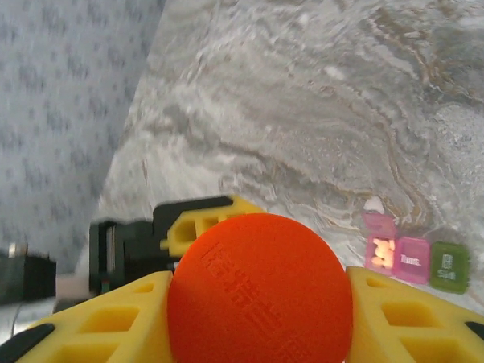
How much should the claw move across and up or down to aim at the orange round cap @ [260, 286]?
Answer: 0 mm right, then 11 mm up.
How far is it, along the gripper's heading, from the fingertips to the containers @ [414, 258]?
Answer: 156 mm.
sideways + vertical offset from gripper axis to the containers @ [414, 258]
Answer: 147 mm right, then 125 mm down.
